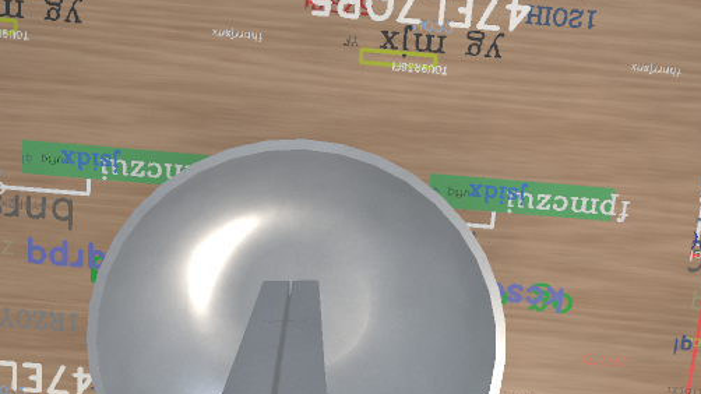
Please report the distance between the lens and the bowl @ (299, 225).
Approx. 0.176 meters

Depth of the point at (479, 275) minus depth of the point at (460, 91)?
Approx. -0.028 meters

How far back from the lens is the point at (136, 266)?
Approx. 0.153 meters

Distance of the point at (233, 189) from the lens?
Approx. 0.159 meters

